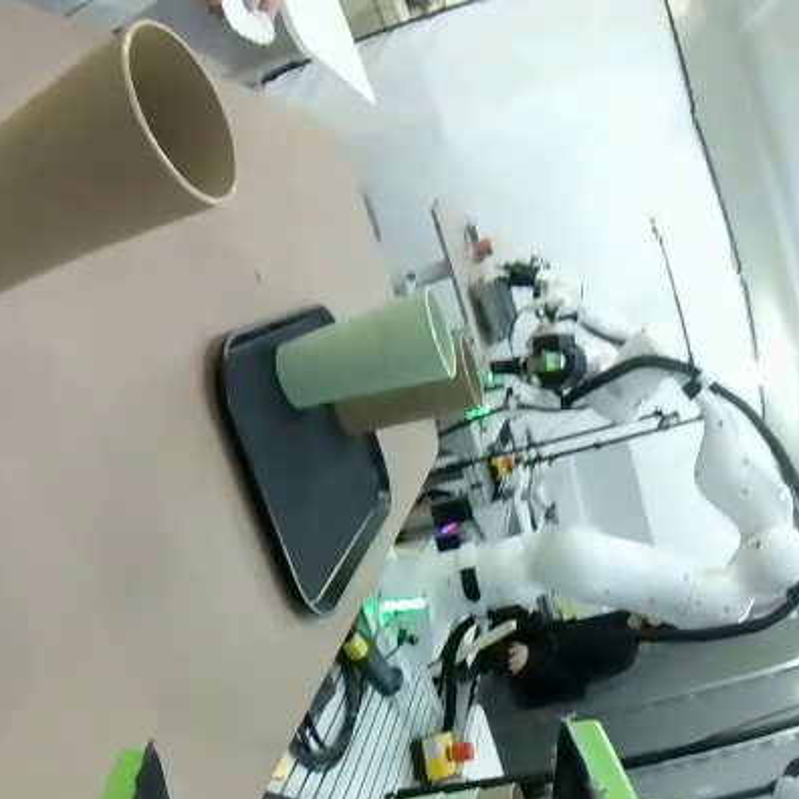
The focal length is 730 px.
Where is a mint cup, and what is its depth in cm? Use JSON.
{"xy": [394, 348], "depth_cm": 63.8}
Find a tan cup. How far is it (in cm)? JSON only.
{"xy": [116, 152], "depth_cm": 23.5}
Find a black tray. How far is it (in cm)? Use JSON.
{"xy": [317, 479], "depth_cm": 72.3}
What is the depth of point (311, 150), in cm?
96.7
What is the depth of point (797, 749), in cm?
317.5
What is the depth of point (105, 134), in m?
0.231
